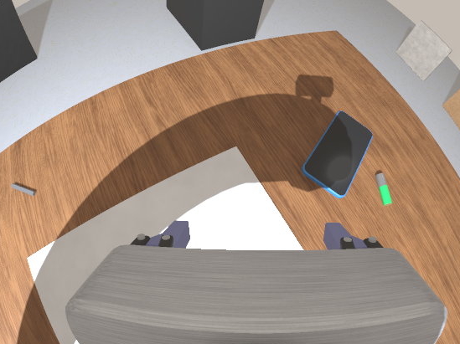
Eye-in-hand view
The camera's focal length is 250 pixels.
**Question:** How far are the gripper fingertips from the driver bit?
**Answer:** 14.0 inches

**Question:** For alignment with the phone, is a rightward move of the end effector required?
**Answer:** yes

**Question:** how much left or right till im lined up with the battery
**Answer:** right: 7.6 inches

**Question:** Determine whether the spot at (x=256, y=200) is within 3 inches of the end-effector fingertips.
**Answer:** no

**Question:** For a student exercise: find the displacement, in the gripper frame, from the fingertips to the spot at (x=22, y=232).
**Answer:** left: 12.9 inches, down: 1.9 inches and forward: 2.9 inches

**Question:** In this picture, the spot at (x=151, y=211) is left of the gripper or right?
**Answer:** left

